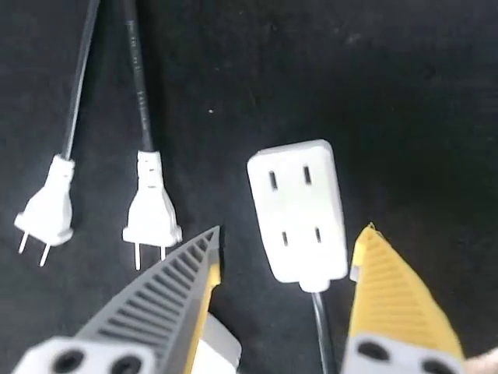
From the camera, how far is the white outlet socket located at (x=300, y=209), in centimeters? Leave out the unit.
13.3

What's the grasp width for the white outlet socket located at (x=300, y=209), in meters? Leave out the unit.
0.032

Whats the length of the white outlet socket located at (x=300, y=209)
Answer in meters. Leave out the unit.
0.059

